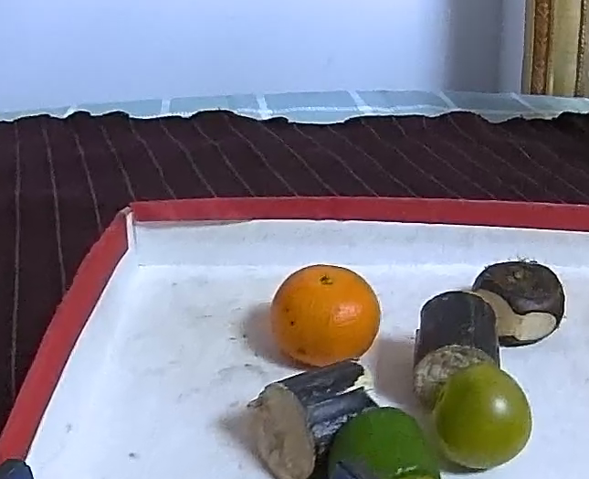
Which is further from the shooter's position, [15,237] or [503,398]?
[15,237]

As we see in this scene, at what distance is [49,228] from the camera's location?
386 mm

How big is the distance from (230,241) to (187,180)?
5.22 inches

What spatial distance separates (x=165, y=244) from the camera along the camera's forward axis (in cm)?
32.6

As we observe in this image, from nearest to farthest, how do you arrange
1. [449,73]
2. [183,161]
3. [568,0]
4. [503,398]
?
1. [503,398]
2. [183,161]
3. [568,0]
4. [449,73]

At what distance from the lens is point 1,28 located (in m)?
0.849

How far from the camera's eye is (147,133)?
54.0 cm

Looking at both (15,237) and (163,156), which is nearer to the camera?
(15,237)

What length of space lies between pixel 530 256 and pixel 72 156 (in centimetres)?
33.4

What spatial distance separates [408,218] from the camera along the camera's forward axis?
335 millimetres

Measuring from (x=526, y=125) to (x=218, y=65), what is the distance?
0.453 m

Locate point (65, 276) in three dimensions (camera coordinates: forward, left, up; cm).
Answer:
(33.6, 11.7, -1.8)

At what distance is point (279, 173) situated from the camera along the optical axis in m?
0.462

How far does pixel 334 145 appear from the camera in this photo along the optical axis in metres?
0.516

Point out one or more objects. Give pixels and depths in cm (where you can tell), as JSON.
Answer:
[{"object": "dark round water chestnut", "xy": [519, 290]}, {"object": "short dark sugarcane segment", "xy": [303, 419], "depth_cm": 20.1}, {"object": "orange tangerine", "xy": [323, 313], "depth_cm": 25.8}, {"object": "shallow red-rimmed white cardboard tray", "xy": [373, 208], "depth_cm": 33.4}, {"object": "round green fruit", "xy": [481, 414], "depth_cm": 21.0}]

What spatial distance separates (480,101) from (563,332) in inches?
16.57

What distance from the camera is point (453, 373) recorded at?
0.231m

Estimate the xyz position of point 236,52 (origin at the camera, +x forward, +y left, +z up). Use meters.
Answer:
(0.881, 0.071, 0.247)
